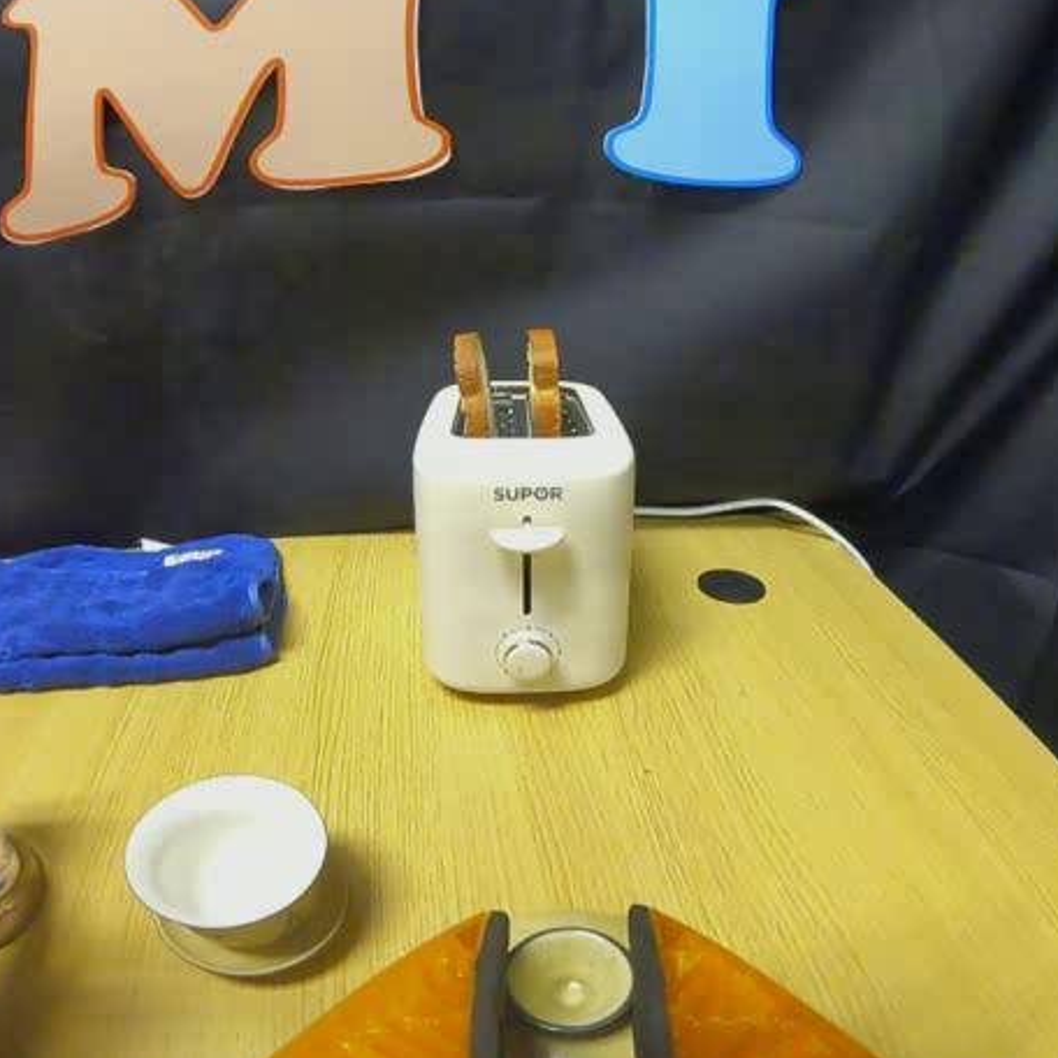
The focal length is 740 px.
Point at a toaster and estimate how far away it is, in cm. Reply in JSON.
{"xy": [525, 497], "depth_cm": 38.4}
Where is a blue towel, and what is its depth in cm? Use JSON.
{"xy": [80, 613], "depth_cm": 47.2}
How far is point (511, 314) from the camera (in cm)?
57.5
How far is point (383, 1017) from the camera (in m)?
0.10
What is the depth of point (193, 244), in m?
0.49
